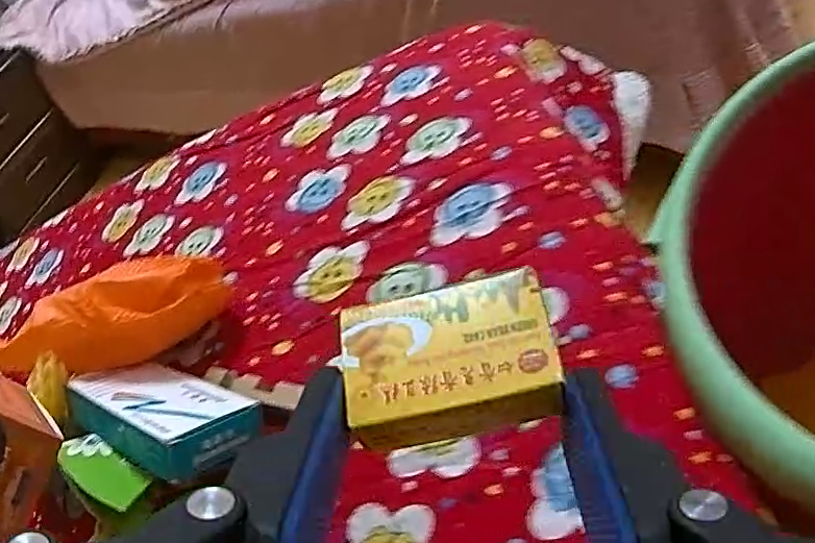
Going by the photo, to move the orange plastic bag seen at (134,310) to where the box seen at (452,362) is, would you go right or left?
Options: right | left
right
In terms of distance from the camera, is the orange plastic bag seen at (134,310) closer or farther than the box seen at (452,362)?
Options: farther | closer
farther
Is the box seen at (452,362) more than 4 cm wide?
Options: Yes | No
No
